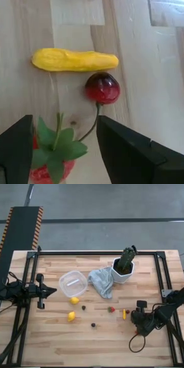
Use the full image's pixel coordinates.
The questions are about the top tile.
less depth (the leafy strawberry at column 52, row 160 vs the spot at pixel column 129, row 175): The spot at pixel column 129, row 175.
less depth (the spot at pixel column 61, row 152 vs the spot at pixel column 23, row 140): The spot at pixel column 23, row 140.
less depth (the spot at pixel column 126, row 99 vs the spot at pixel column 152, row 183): The spot at pixel column 152, row 183.
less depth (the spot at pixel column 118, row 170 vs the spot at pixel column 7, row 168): The spot at pixel column 7, row 168.
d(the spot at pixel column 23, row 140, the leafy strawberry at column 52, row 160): 4.1 cm.
